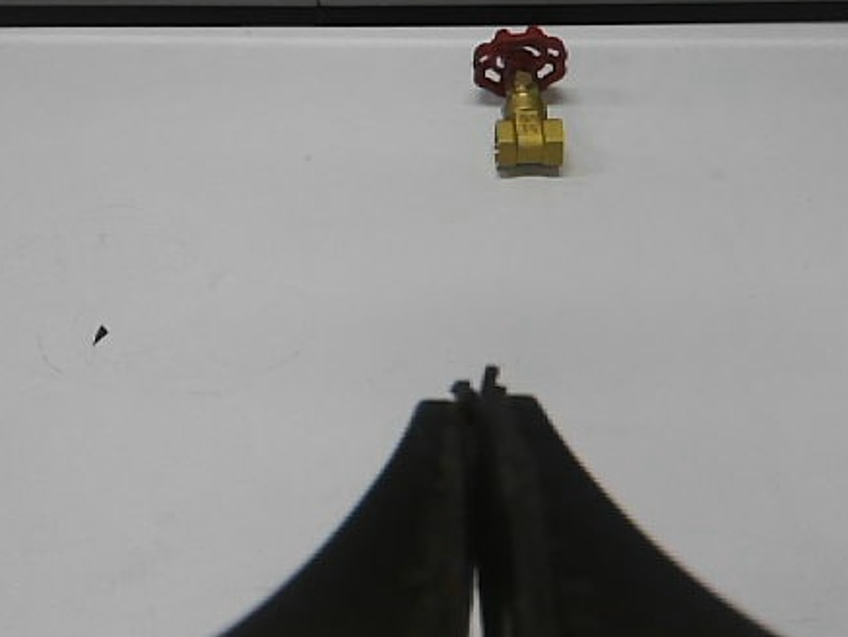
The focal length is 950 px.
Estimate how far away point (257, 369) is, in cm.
40.6
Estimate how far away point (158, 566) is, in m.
0.347
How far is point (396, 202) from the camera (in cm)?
47.7
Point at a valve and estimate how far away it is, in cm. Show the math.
Pixel: (519, 63)
Edge pixels: (520, 32), (520, 166)
Apparent span = 166 − 32 = 134 px
Physical span ≈ 7.2 cm
Depth = focal length × physical span / apparent span = 950 × 7.2 / 134 = 51.0 cm
